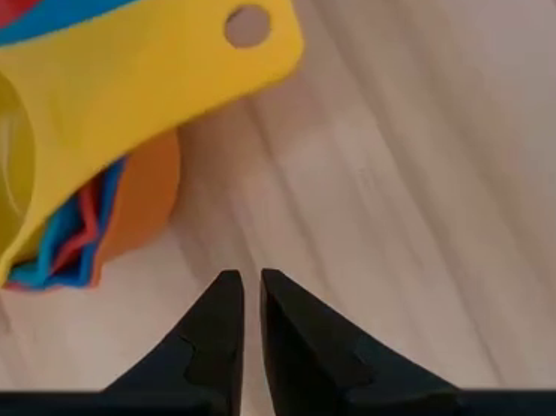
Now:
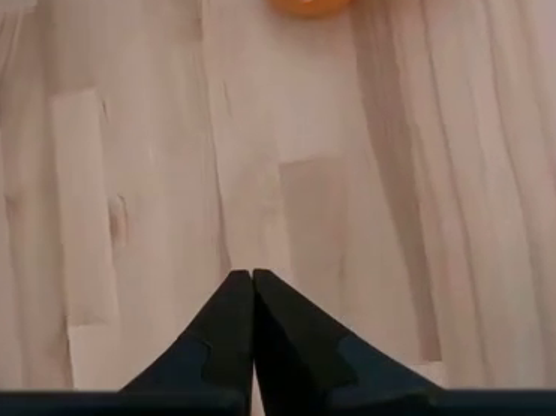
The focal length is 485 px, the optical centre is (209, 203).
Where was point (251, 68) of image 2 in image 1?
[79, 366]
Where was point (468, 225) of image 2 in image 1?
out of view
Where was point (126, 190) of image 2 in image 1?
out of view
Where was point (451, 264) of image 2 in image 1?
out of view
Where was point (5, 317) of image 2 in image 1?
out of view
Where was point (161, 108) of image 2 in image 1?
out of view
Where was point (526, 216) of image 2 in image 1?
out of view
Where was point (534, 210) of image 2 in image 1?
out of view
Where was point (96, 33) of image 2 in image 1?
out of view
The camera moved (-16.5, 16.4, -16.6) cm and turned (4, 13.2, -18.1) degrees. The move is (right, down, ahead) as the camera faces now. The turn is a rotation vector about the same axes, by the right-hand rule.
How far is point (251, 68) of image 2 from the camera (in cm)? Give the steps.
Same point in image 1: (79, 366)
Lens distortion: small
Without the rotation = (79, 366) rotated by (-4, -13.2, 18.1) degrees = (-113, 350)
Shift in x = -113 - 251 = -364 px
Pixels from centre = -113 - 209 = -322 px
Depth = (focal length * move right - pixels from centre * move ahead) / shift = (485 * (-16.5) - (-322) * (-16.6)) / (-364) = (-8002.5 - 5345.2) / (-364) = -13347.7 / (-364) = 36.7 cm
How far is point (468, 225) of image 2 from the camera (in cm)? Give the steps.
Same point in image 1: out of view, so can't triangulate
Depth: about 32.9 cm
